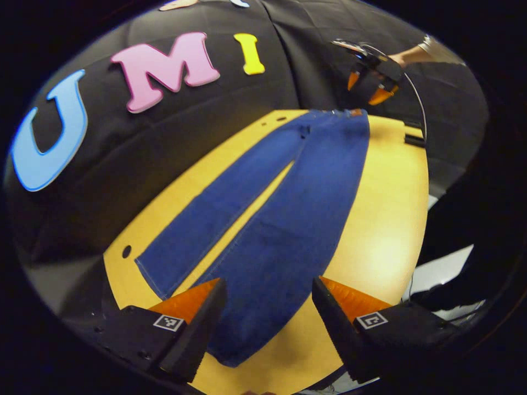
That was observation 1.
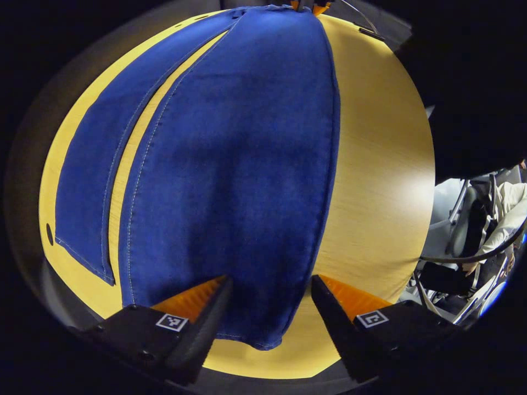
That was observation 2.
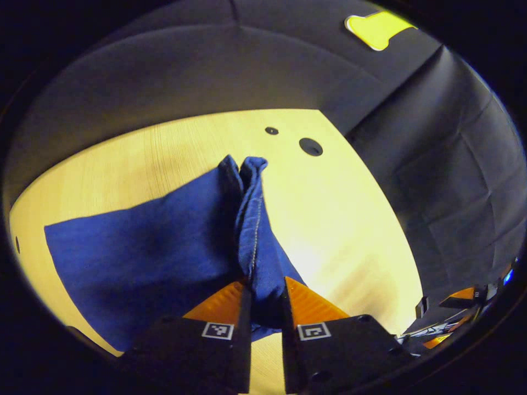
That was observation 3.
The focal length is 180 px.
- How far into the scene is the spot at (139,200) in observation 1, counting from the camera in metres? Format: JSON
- {"estimate_m": 0.475}
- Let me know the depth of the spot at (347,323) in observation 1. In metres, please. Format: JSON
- {"estimate_m": 0.062}
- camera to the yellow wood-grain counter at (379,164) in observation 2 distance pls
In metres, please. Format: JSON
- {"estimate_m": 0.125}
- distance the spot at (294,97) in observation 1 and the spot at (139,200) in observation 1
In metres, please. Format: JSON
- {"estimate_m": 0.930}
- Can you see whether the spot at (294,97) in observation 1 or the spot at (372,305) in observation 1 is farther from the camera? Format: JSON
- {"estimate": "spot at (294,97) in observation 1"}
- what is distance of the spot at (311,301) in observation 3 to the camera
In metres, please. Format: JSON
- {"estimate_m": 0.096}
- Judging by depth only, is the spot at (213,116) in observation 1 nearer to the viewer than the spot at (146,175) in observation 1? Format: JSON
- {"estimate": false}
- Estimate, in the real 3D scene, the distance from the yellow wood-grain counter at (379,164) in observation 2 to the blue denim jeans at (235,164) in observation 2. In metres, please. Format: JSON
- {"estimate_m": 0.119}
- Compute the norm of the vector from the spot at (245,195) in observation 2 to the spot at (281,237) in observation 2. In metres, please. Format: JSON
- {"estimate_m": 0.042}
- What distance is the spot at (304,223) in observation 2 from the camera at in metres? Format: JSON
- {"estimate_m": 0.119}
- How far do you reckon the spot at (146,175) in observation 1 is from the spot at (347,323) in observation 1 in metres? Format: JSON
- {"estimate_m": 0.599}
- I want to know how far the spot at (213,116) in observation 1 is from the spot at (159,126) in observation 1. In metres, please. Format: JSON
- {"estimate_m": 0.208}
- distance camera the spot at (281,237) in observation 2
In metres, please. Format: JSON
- {"estimate_m": 0.118}
